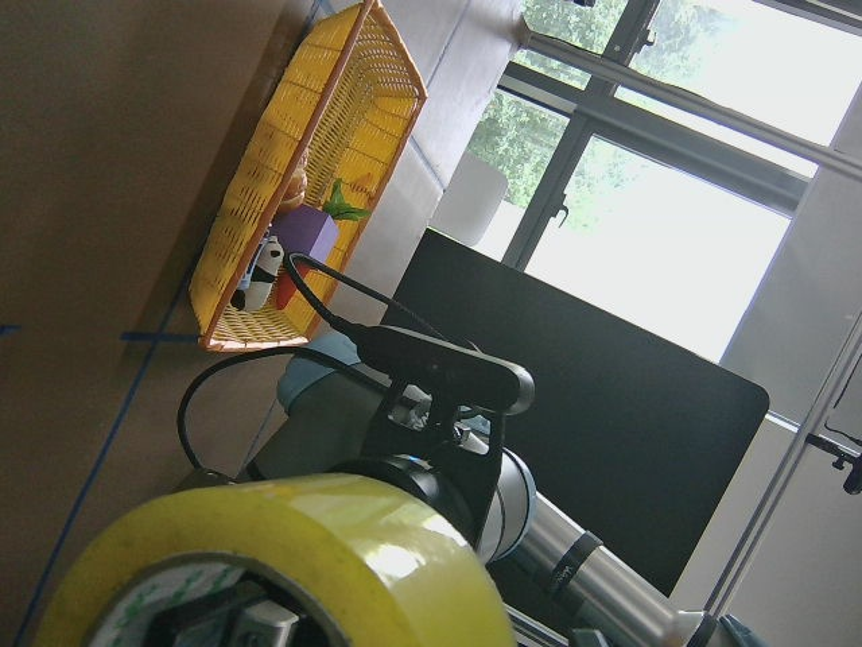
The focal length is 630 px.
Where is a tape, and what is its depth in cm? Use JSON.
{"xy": [381, 569], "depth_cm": 15.0}
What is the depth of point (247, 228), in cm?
64.0
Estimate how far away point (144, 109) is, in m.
0.512
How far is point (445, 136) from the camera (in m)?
1.272
